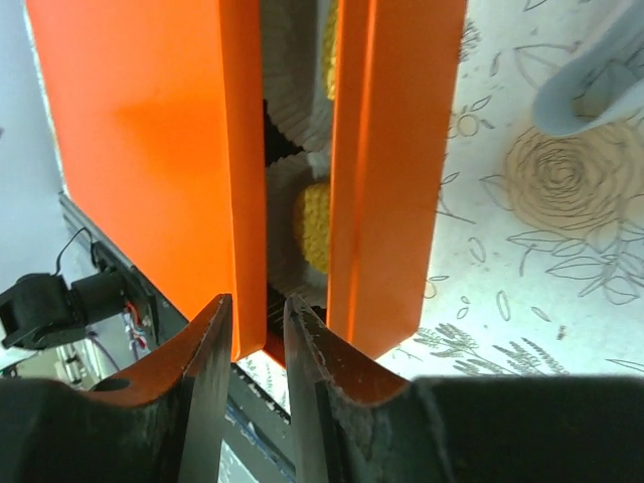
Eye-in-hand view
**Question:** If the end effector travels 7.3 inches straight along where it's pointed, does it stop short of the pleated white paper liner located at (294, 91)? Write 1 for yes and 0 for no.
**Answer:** 0

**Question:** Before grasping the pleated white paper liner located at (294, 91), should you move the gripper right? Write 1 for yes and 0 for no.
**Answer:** 1

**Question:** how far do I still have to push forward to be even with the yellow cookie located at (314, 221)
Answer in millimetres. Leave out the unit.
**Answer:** 69

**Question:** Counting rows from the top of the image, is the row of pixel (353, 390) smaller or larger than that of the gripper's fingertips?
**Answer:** larger

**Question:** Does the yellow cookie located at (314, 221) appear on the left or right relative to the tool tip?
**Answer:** right

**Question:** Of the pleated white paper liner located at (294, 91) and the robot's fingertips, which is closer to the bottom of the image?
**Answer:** the robot's fingertips

